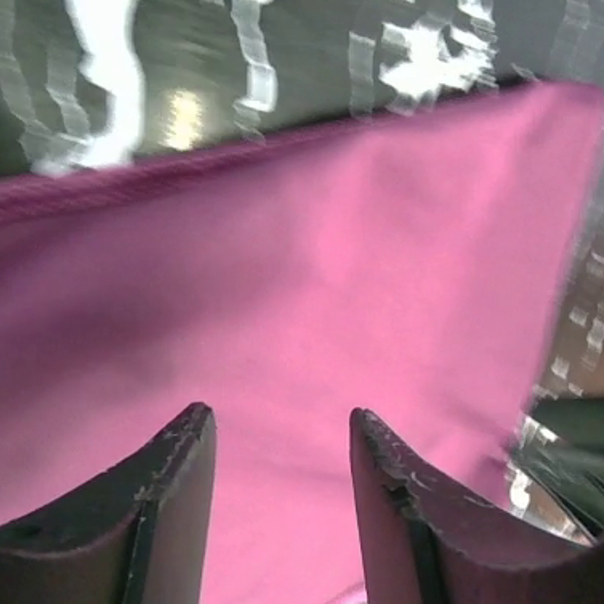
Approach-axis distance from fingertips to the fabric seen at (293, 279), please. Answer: 54 mm
